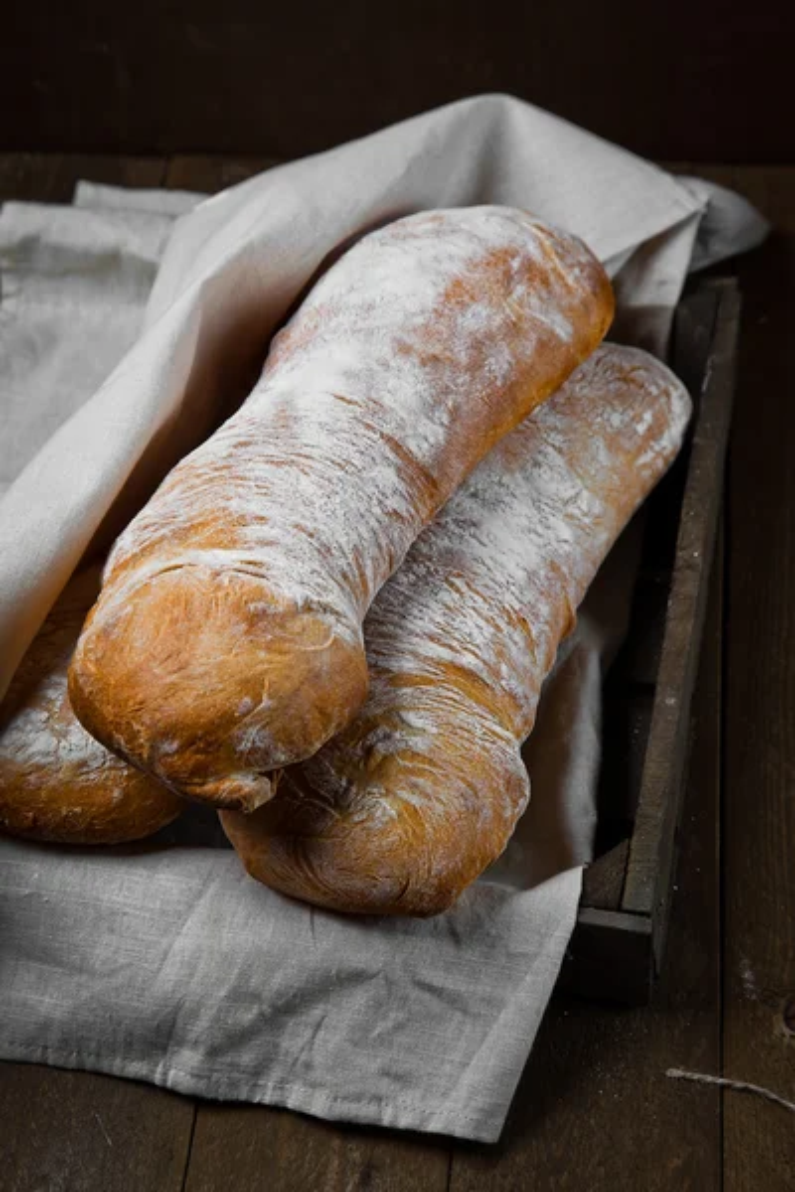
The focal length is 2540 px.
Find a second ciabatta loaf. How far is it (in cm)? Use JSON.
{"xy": [326, 493], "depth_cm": 98.7}
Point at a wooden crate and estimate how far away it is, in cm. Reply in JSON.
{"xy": [660, 678], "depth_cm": 106.3}
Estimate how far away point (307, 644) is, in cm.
92.5
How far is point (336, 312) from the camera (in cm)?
110.4
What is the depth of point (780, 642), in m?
1.226
